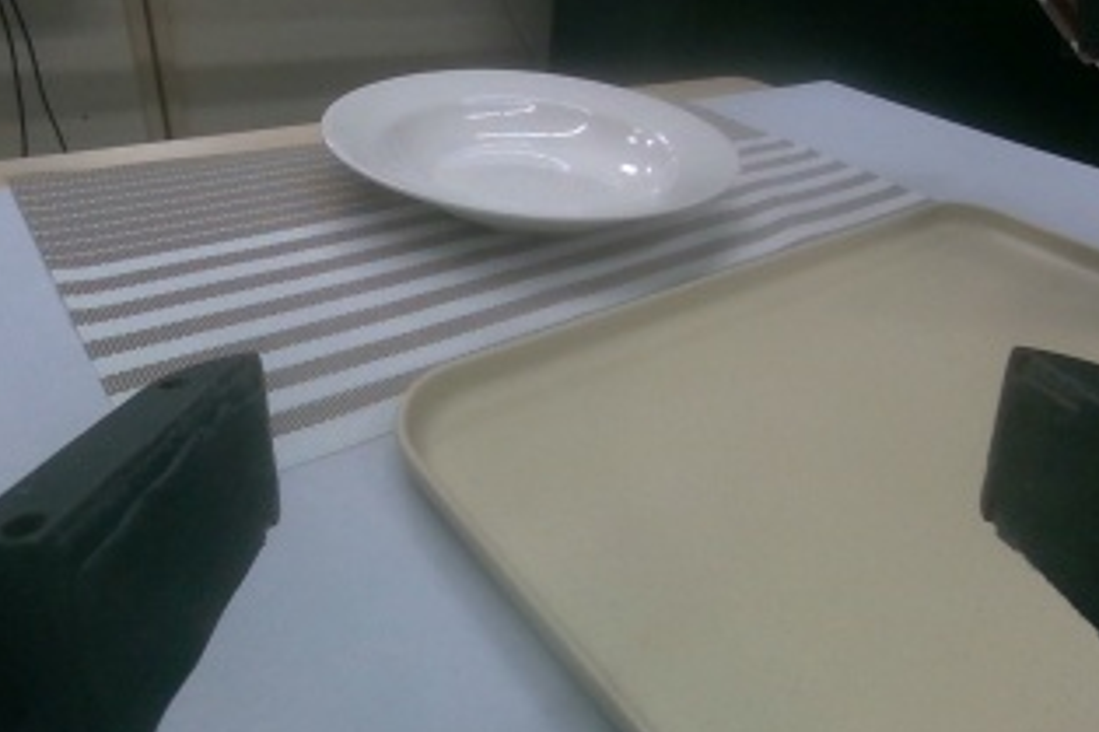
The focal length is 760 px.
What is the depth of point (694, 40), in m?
1.343
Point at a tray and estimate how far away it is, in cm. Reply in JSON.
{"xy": [792, 422], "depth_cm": 26.4}
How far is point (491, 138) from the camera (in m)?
0.445
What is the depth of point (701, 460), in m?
0.242
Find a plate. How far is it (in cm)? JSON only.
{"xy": [530, 152], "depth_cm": 44.5}
